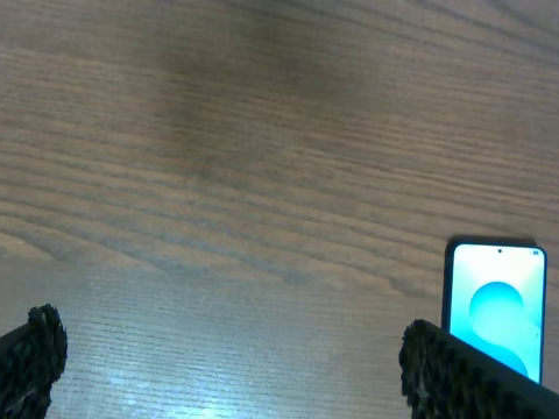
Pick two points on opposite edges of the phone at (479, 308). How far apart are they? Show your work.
Physical size ~ 7.6 cm
Opposite edges: (443, 307), (544, 311)
Size in pixels = sqrt((544 - 443)**2 + (311 - 307)**2) = 101 px
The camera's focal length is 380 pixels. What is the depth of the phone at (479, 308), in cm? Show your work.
Distance = focal length * physical size / size in pixels = 380 * 7.6 / 101 = 28.6 cm
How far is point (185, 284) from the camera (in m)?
0.267
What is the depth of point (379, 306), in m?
0.278
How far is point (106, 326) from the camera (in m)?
0.261
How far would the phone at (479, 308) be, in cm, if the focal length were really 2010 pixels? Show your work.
Distance = focal length * physical size / size in pixels = 2010 * 7.6 / 101 = 151.2 cm
